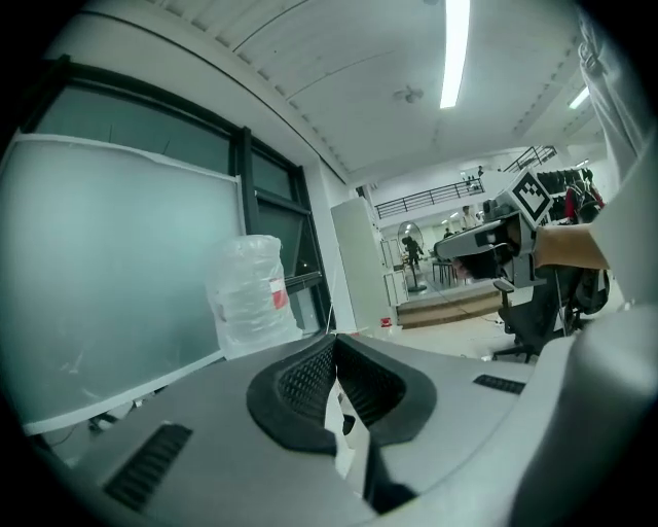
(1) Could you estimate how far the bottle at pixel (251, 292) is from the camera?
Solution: 1.4 ft
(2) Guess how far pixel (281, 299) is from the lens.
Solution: 1.6 ft
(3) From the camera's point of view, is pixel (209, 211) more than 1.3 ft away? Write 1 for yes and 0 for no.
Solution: 1
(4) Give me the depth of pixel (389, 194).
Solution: 20.5 ft
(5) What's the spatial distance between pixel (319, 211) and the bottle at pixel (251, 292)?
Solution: 5.1 ft
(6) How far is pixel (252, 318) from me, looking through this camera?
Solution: 1.4 ft
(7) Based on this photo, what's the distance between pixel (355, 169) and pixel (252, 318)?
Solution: 9.9 ft
